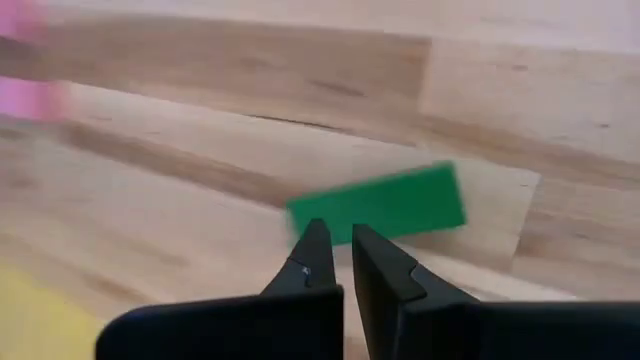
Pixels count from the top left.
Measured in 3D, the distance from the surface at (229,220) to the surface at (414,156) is 11 centimeters.
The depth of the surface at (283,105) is 16 centimeters.
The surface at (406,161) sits 14 centimeters from the camera.
